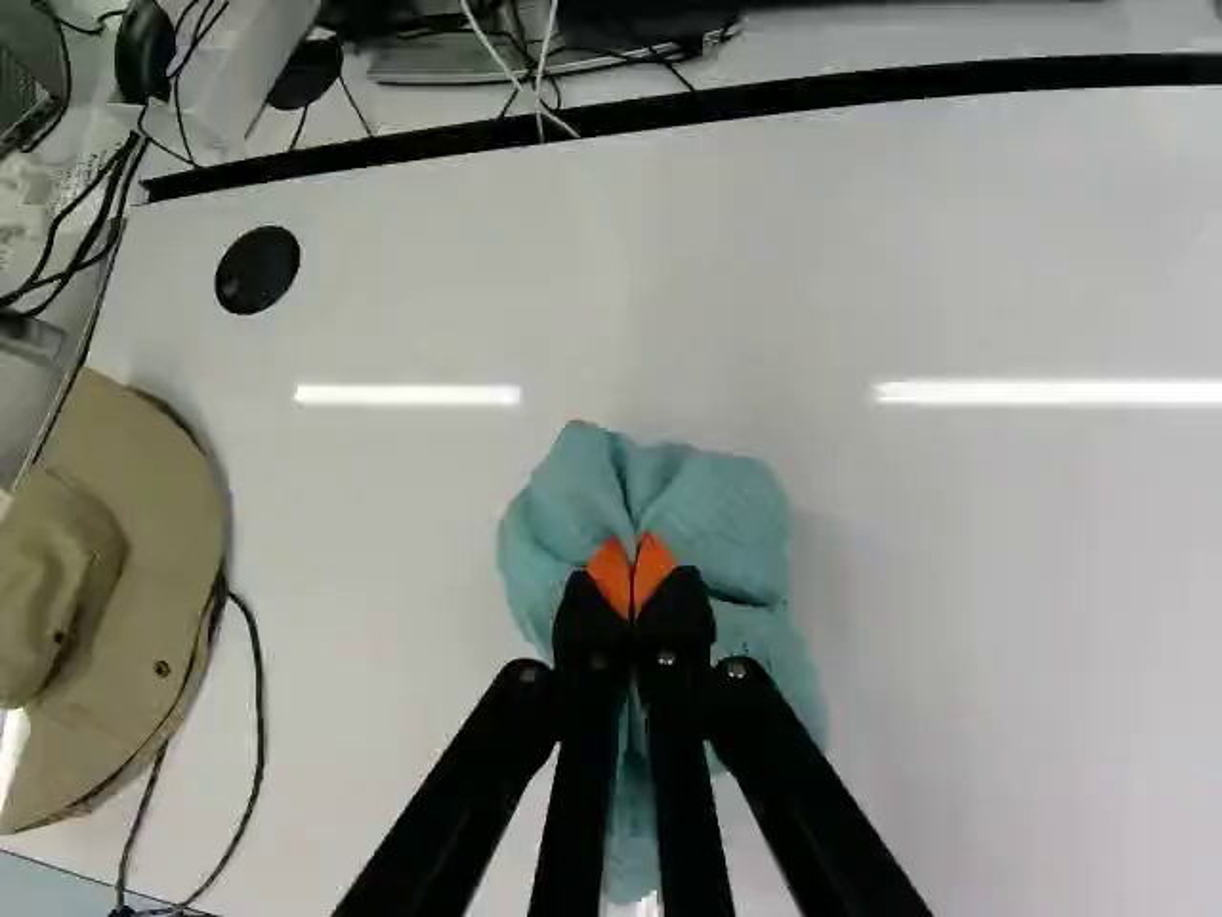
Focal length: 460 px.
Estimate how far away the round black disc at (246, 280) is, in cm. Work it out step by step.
Real size ~ 8.8 cm
Edges: (222, 305), (291, 236)
Size in pixels = sqrt((291 - 222)**2 + (305 - 236)**2) = 98 px
Distance from the camera = focal length * real size / size in pixels = 460 * 8.8 / 98 = 41.3 cm
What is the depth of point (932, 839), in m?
0.247
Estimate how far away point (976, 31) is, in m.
0.337
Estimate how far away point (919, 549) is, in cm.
27.8
